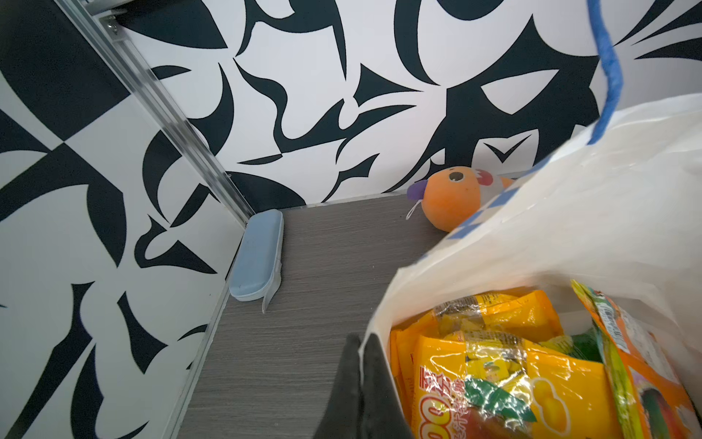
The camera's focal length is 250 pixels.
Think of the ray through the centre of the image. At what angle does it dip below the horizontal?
46°

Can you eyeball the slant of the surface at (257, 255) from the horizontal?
3°

